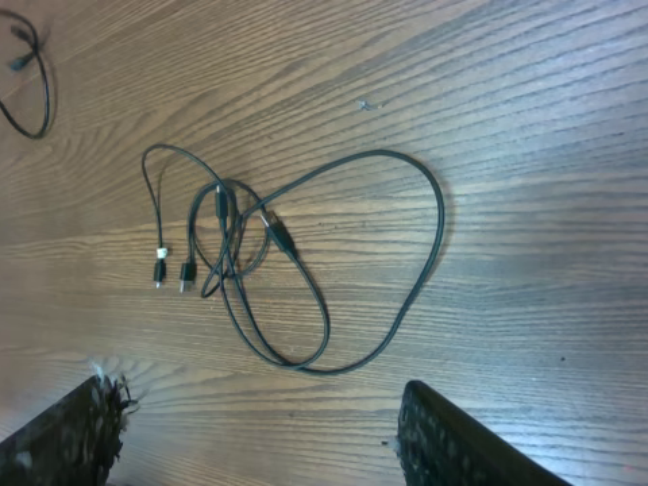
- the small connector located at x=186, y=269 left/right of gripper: Left.
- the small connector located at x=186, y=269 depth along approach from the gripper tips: 33.2 cm.
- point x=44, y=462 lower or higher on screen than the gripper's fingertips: Lower.
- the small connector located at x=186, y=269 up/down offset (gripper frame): 14.6 cm down.
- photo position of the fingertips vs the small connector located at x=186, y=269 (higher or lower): Lower.
